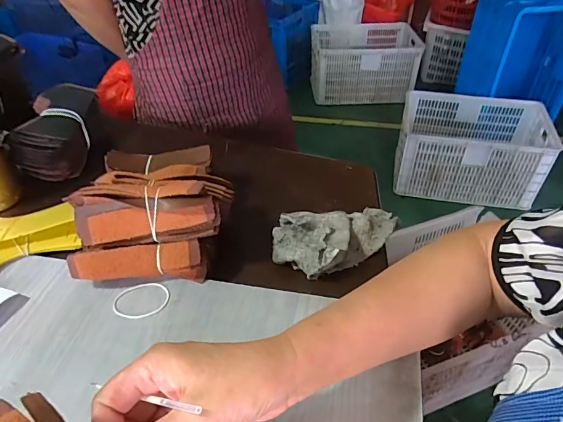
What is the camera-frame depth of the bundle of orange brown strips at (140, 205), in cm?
46.5
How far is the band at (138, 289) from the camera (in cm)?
41.7
